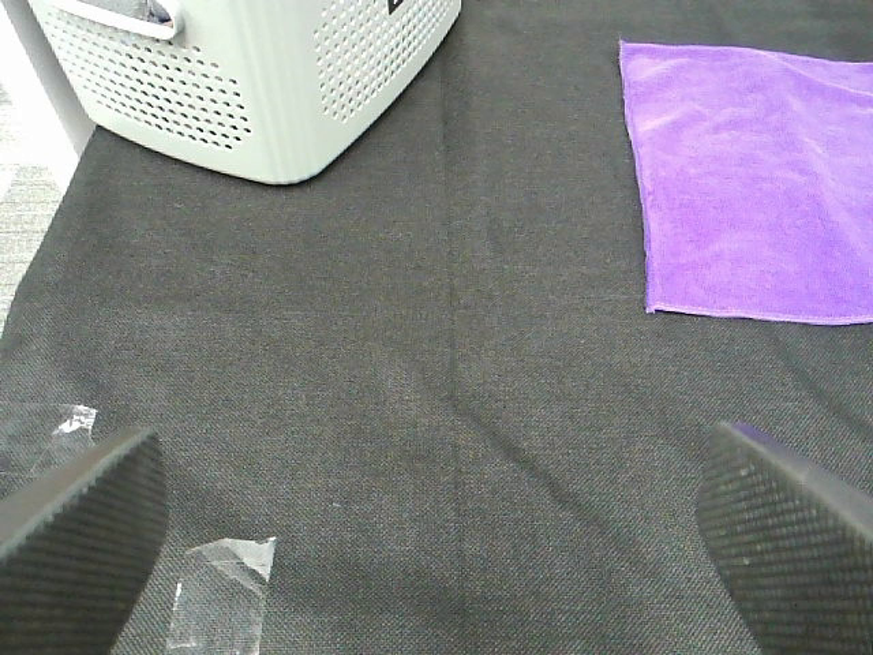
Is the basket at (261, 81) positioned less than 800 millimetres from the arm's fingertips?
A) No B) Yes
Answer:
B) Yes
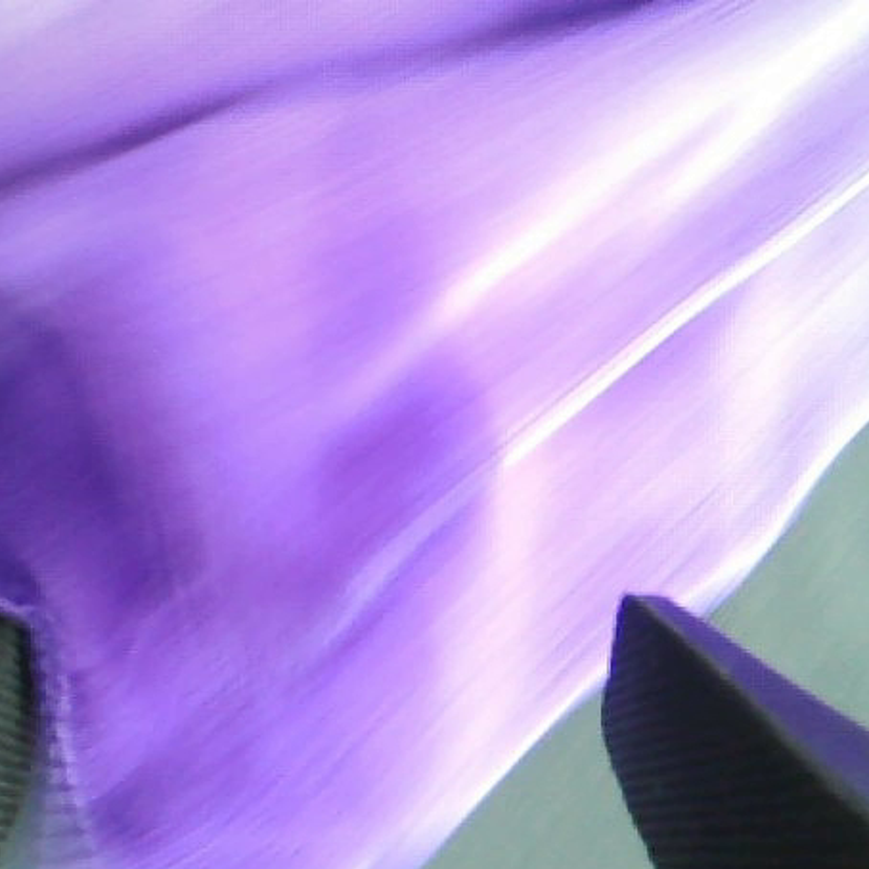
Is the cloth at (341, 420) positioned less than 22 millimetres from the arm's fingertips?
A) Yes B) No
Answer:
B) No
